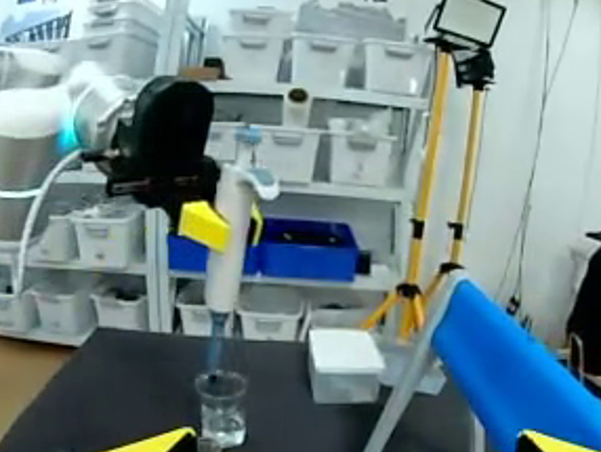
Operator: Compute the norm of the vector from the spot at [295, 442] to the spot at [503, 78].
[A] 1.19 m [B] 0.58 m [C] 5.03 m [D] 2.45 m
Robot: D
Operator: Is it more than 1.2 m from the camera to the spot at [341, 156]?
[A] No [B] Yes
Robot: B
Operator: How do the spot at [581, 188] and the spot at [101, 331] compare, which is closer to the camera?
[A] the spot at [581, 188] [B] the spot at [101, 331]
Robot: B
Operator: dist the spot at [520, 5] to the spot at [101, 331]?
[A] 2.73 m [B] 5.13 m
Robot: A
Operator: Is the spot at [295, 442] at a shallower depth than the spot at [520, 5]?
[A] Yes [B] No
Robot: A
